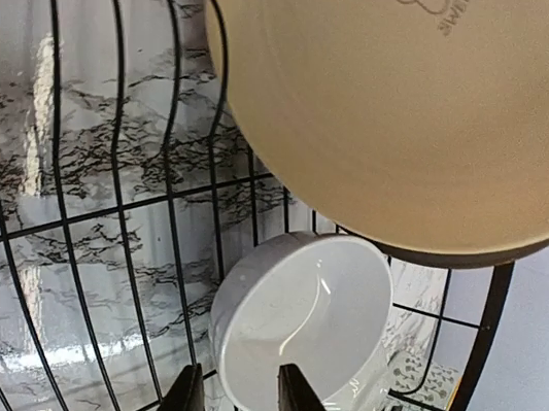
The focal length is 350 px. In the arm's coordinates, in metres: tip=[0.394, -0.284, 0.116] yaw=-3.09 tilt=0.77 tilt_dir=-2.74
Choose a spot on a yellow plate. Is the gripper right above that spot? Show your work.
Yellow plate: at (395, 68)
Where the gripper would land: (108, 277)
Offset right in the picture: about 0.069 m
Offset up in the picture: about 0.095 m
Picture right, in the arm's axes = (cos(yaw), sin(yaw)) = (cos(-3.09), sin(-3.09)) = (-0.999, -0.052)
Picture up, in the arm's axes = (-sin(yaw), cos(yaw)) = (0.052, -0.999)
Move = offset right * picture right + offset up * picture up = 0.069 * (-0.999, -0.052) + 0.095 * (0.052, -0.999) = (-0.064, -0.098) m
Goal = tip + move = (0.394, -0.284) + (-0.064, -0.098) = (0.330, -0.382) m
Length of the move = sqrt((-0.064)^2 + (-0.098)^2) = 0.117 m
Lined up (within 0.02 m)? 0.117 >= 0.02, so no
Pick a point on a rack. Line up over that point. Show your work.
Rack: at (486, 328)
Where the gripper would land: (108, 277)
Offset right in the picture: about 0.203 m
Offset up in the picture: about -0.066 m
Picture right, in the arm's axes = (cos(yaw), sin(yaw)) = (cos(-3.09), sin(-3.09)) = (-0.999, -0.052)
Picture up, in the arm's axes = (-sin(yaw), cos(yaw)) = (0.052, -0.999)
Move = offset right * picture right + offset up * picture up = 0.203 * (-0.999, -0.052) + (-0.066) * (0.052, -0.999) = (-0.206, 0.055) m
Goal = tip + move = (0.394, -0.284) + (-0.206, 0.055) = (0.188, -0.229) m
Length of the move = sqrt((-0.206)^2 + 0.055^2) = 0.213 m
Lined up to begin with (within 0.02 m)? 0.213 >= 0.02, so no
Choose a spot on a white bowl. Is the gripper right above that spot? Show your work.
White bowl: at (306, 302)
Where the gripper would land: (108, 277)
Offset right in the picture: about 0.107 m
Offset up in the picture: about -0.035 m
Picture right, in the arm's axes = (cos(yaw), sin(yaw)) = (cos(-3.09), sin(-3.09)) = (-0.999, -0.052)
Picture up, in the arm's axes = (-sin(yaw), cos(yaw)) = (0.052, -0.999)
Move = offset right * picture right + offset up * picture up = 0.107 * (-0.999, -0.052) + (-0.035) * (0.052, -0.999) = (-0.109, 0.029) m
Goal = tip + move = (0.394, -0.284) + (-0.109, 0.029) = (0.285, -0.255) m
Length of the move = sqrt((-0.109)^2 + 0.029^2) = 0.113 m
Lined up (within 0.02 m)? 0.113 >= 0.02, so no
